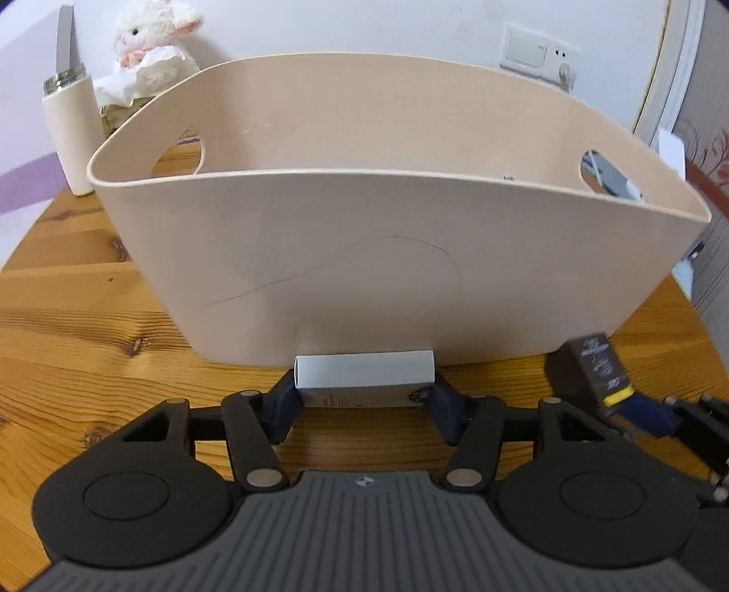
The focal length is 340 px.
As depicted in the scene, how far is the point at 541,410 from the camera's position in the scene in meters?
0.087

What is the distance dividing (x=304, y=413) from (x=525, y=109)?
0.291 m

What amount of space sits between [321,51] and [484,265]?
53.9cm

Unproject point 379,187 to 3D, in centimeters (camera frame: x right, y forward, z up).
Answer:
(0.3, 7.8, 2.6)

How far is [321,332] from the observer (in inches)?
5.23

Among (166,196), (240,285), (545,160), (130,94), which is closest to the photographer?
(166,196)

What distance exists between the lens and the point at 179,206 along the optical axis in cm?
8.0

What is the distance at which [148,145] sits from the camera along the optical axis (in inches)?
5.09

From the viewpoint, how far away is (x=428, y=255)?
0.321ft

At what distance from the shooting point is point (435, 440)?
0.502 ft

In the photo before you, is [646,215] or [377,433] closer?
[646,215]

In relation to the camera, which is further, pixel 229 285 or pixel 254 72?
pixel 254 72

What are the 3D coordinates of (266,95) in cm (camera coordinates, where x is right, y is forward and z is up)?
(-7.7, 22.1, 15.5)

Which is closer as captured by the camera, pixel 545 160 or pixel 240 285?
pixel 240 285

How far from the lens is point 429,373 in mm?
134

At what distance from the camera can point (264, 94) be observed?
22.1cm

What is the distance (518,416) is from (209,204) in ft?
0.353

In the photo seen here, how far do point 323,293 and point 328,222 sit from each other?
0.031m

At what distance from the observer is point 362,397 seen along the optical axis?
141mm

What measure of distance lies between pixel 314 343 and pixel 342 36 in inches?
20.98

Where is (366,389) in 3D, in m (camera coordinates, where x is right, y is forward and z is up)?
(0.000, 0.132, -0.037)

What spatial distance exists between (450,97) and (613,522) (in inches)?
11.28

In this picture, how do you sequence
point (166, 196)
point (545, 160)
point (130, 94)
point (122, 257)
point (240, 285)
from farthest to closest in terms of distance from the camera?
point (130, 94) → point (545, 160) → point (122, 257) → point (240, 285) → point (166, 196)
